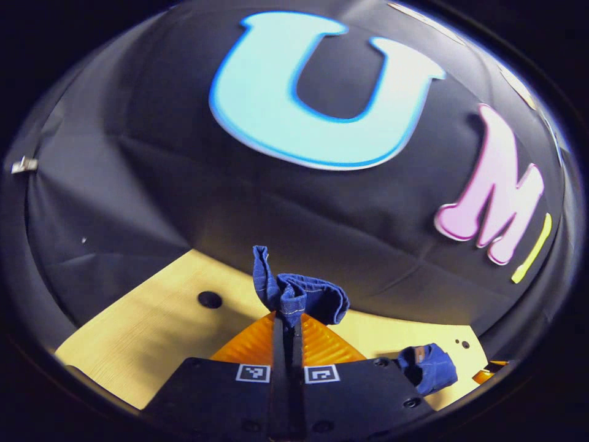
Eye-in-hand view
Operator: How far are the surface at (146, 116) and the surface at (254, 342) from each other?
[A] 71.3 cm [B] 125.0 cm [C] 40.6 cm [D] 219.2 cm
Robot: [C]
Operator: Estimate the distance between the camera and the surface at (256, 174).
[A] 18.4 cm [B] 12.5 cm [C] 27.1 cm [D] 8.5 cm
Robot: [C]
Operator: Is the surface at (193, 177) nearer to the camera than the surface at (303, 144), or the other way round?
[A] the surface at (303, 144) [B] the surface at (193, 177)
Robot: [A]
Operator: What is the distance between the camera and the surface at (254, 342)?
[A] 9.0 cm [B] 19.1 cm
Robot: [A]
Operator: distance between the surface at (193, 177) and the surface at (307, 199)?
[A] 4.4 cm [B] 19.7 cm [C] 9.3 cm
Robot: [B]
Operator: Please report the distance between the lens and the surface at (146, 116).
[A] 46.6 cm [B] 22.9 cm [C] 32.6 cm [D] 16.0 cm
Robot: [B]
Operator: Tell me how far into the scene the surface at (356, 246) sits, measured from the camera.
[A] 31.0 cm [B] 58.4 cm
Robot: [A]
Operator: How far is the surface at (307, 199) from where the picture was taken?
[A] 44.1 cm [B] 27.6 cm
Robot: [B]
